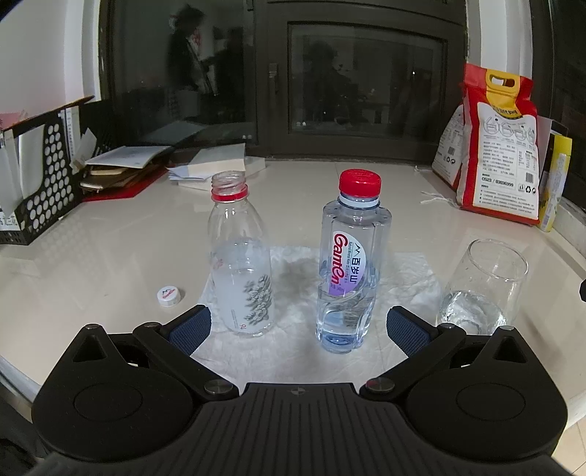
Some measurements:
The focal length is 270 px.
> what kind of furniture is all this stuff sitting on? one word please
table
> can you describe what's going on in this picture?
two clear bottles and a drinking glass stand on a shiny pale surface, with a white sheet spread out around them. papers and a black dotted holder are off to the left, and a red and white bag stands at the back right. black gripper fingers show at the bottom.
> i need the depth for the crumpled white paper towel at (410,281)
Approx. 14.5in
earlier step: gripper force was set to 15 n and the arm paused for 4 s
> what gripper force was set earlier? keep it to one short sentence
the gripper force was set to 15 n.
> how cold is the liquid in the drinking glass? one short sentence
i can't tell its temperature from a photo.
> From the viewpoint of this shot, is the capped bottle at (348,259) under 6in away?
No
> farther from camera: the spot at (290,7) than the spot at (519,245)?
Yes
